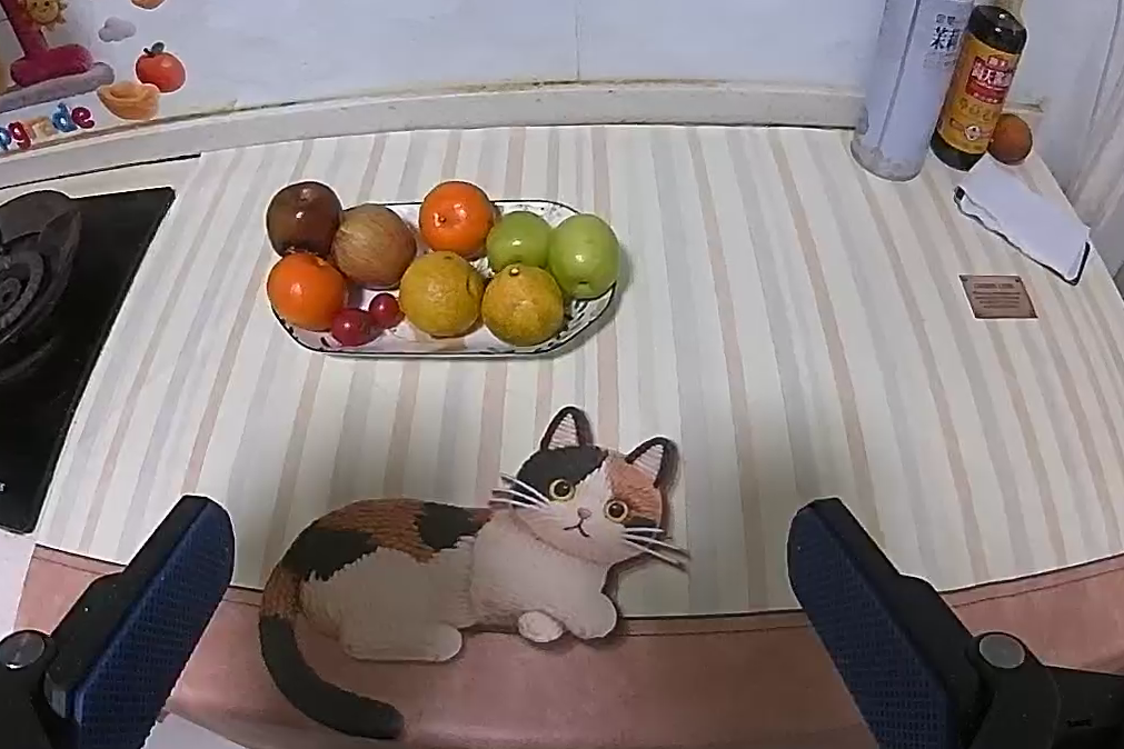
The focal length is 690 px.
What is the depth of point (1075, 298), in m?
0.495
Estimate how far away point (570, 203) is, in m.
0.621
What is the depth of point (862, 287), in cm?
53.1
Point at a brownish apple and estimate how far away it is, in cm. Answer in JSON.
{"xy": [374, 246], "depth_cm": 52.8}
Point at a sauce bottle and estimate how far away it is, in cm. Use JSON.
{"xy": [980, 66], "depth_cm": 51.8}
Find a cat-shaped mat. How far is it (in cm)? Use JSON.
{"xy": [468, 566], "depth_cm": 42.3}
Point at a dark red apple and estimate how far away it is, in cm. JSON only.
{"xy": [301, 218], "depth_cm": 53.0}
